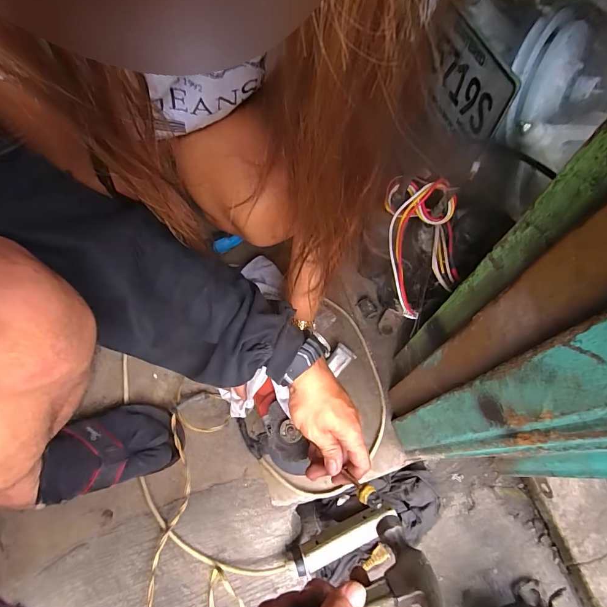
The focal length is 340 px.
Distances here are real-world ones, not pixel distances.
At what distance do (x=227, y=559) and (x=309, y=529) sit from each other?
143 mm

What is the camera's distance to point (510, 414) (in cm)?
24.2

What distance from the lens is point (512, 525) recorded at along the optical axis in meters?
0.562

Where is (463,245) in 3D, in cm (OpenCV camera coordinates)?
(18.2, -6.5, 38.9)

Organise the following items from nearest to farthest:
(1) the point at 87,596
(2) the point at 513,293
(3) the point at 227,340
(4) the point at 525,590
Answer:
(2) the point at 513,293
(3) the point at 227,340
(1) the point at 87,596
(4) the point at 525,590

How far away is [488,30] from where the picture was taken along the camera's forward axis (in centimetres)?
46.3

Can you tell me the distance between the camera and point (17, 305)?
0.193m

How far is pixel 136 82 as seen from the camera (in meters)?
0.240

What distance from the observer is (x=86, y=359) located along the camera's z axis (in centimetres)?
24.8

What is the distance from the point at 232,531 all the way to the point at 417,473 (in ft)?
1.015

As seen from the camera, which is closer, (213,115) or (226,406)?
(213,115)

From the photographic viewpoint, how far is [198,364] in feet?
1.310

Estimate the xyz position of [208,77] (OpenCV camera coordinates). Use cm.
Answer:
(-8.2, -19.7, 31.5)

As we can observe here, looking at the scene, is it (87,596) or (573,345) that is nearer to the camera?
(573,345)

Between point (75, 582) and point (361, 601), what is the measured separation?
0.446 m

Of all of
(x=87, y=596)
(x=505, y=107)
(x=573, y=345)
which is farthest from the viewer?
(x=87, y=596)

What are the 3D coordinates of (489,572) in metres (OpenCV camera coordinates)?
(0.311, 0.449, 0.538)

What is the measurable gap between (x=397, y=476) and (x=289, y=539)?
7.97 inches

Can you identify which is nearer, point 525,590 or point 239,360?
point 239,360

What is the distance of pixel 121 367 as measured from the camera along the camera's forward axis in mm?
575

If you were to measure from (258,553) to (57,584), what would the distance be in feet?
0.905

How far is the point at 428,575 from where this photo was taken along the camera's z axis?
276 millimetres

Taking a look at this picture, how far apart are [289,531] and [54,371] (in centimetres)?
44.2
